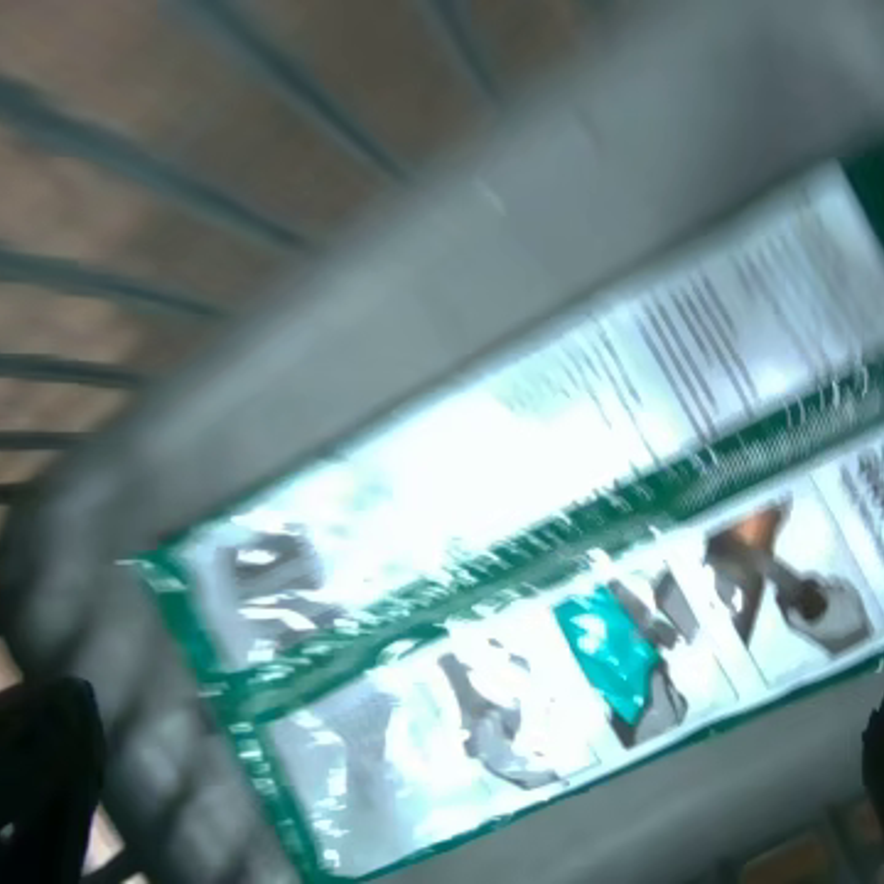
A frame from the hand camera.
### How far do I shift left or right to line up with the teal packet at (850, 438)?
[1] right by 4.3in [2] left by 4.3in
1

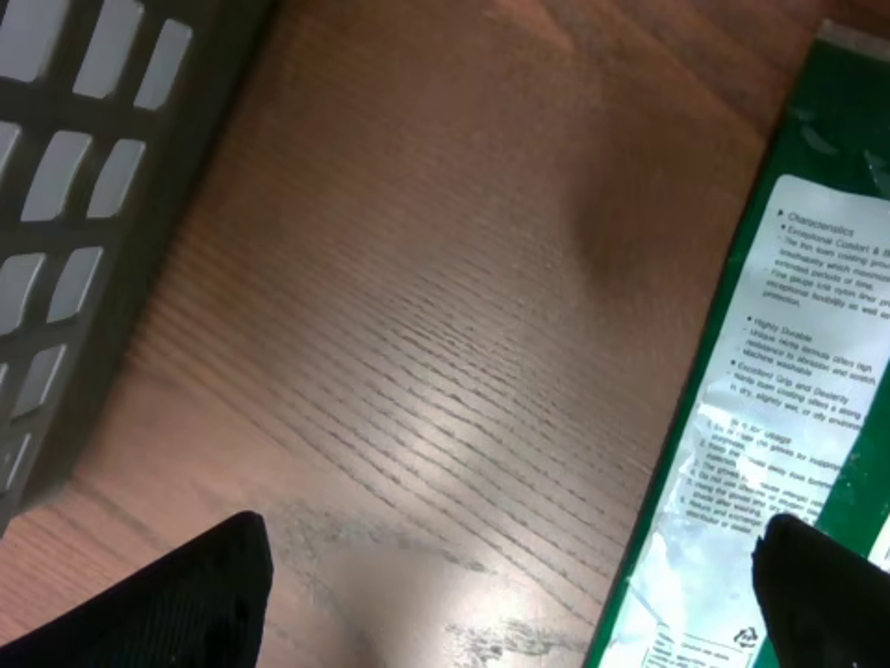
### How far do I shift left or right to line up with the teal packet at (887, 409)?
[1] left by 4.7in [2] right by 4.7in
2

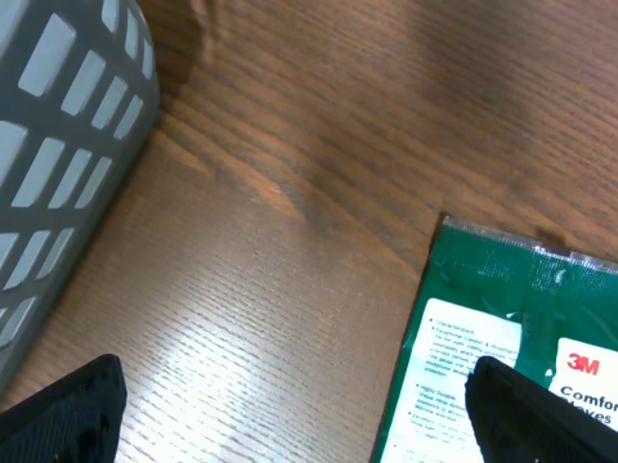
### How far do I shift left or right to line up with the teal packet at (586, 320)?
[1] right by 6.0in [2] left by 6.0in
1

